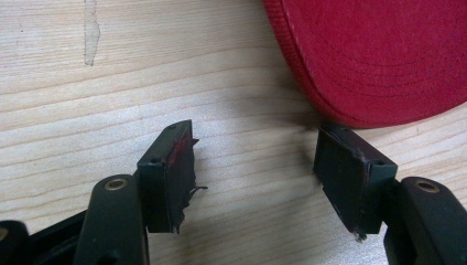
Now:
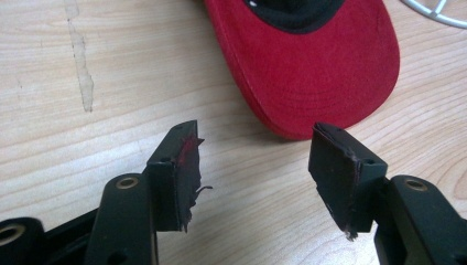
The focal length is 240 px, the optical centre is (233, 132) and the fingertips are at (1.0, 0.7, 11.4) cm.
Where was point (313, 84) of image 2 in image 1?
[381, 53]
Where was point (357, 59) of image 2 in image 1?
[451, 23]
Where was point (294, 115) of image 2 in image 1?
[350, 91]
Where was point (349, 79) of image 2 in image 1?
[434, 51]
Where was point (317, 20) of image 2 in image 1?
out of view
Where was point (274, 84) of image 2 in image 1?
[326, 41]
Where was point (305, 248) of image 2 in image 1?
out of view
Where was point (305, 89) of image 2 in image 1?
[369, 58]
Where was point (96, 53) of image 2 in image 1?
[109, 0]
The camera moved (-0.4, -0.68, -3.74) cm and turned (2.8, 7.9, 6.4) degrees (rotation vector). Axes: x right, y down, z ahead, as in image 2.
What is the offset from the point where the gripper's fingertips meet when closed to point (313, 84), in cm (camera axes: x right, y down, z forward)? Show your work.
In image 1: (381, 53)
Lens distortion: small
With the camera's turn undone = (381, 53) rotated by (-2.8, -7.9, -6.4) degrees = (329, 58)
Disparity in y = 58 - 84 = -26 px
Pixels from centre = 58 - 132 = -74 px
Depth = (focal length * move down - pixels from centre * move ahead) / disparity = (240 * (-0.68) - (-74) * (-3.74)) / (-26) = (-163.2 - 276.76) / (-26) = -439.96 / (-26) = 16.9 cm
Right of the camera = (x - centre x) * depth / focal length = (313 - 233) * 16.9 / 240 = 5.6 cm
Down from the camera = (y - centre y) * depth / focal length = (84 - 132) * 16.9 / 240 = -3.4 cm
From the fingertips = (right, down, depth) - fingertips = (5.6, -3.4, 16.9) - (1.0, 0.7, 11.4) = (4.6, -4.1, 5.5) cm
Would closing now pinch that exact spot? no
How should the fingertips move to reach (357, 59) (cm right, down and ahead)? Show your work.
In image 1: (451, 23)
Lens distortion: small
With the camera's turn undone = (451, 23) rotated by (-2.8, -7.9, -6.4) degrees = (383, 28)
Disparity in y = 28 - 59 = -31 px
Pixels from centre = 28 - 132 = -104 px
Depth = (focal length * move down - pixels from centre * move ahead) / disparity = (240 * (-0.68) - (-104) * (-3.74)) / (-31) = (-163.2 - 388.96) / (-31) = -552.16 / (-31) = 17.8 cm
Right of the camera = (x - centre x) * depth / focal length = (357 - 233) * 17.8 / 240 = 9.2 cm
Down from the camera = (y - centre y) * depth / focal length = (59 - 132) * 17.8 / 240 = -5.4 cm
From the fingertips = (right, down, depth) - fingertips = (9.2, -5.4, 17.8) - (1.0, 0.7, 11.4) = (8.2, -6.1, 6.4) cm
Would closing now pinch that exact spot? no
